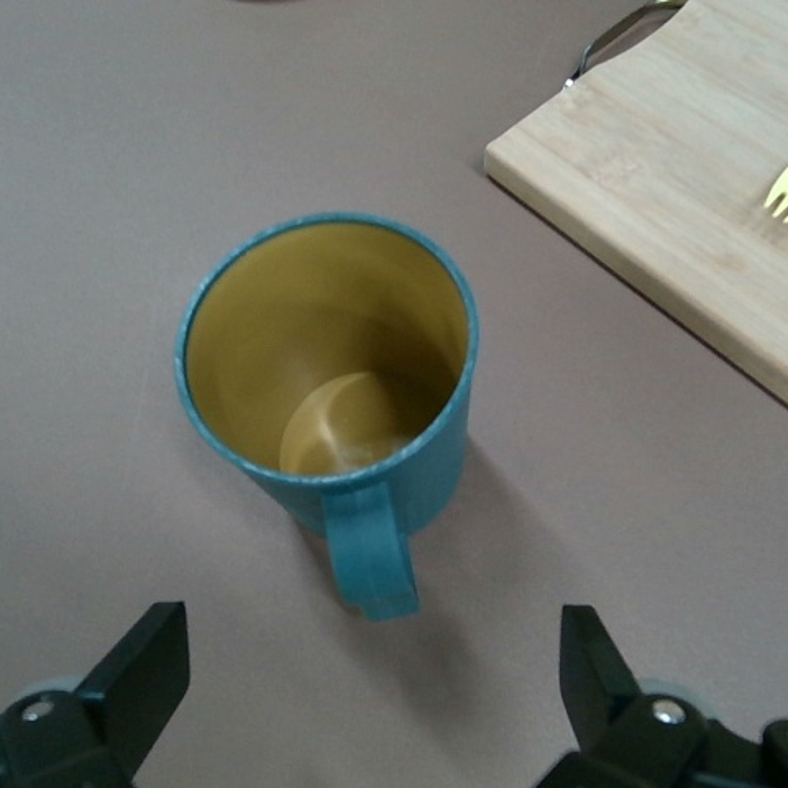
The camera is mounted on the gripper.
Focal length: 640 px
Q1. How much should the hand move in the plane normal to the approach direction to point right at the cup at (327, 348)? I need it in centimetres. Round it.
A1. left: 2 cm, up: 7 cm

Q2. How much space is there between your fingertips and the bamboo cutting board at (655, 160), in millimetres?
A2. 248 mm

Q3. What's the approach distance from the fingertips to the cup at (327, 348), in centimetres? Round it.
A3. 9 cm

